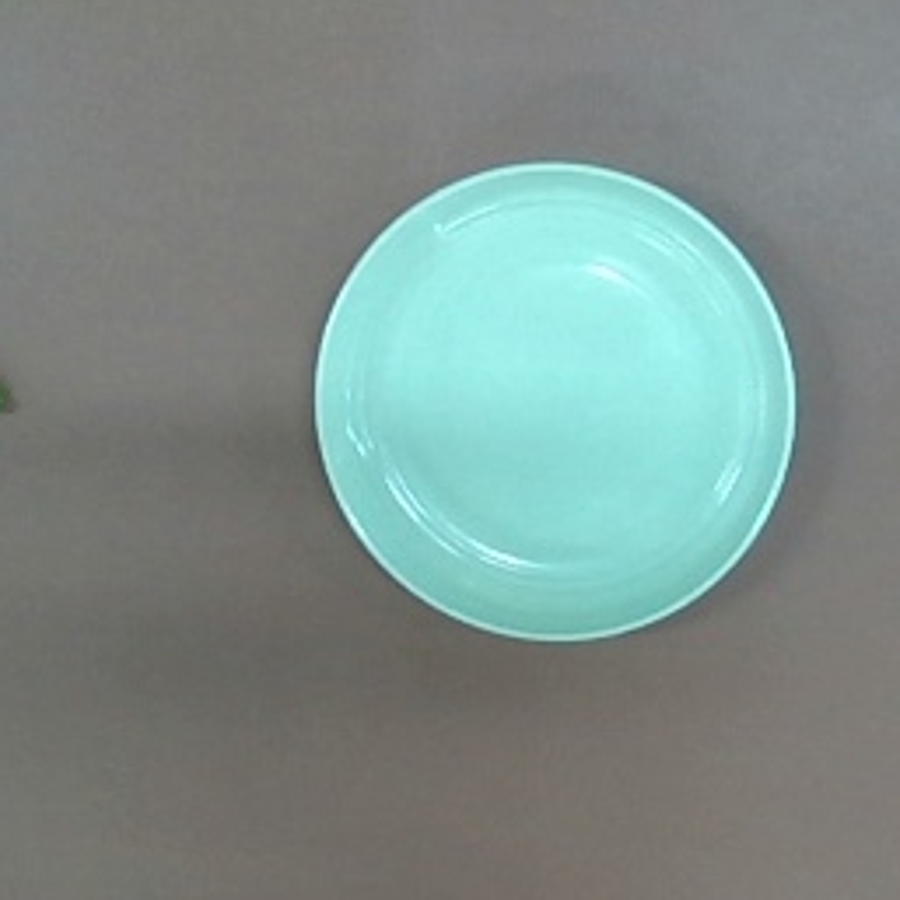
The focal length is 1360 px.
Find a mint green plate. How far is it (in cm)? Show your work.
Location: (555, 369)
Endpoints: (316, 402), (793, 402)
Span in pixels = 793 - 316 = 477 px
True span ≈ 19.7 cm
Distance from the camera = focal length * true span / span in pixels = 1360 * 19.7 / 477 = 56.2 cm
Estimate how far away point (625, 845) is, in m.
0.619
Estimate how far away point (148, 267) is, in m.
0.582
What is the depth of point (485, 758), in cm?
61.5
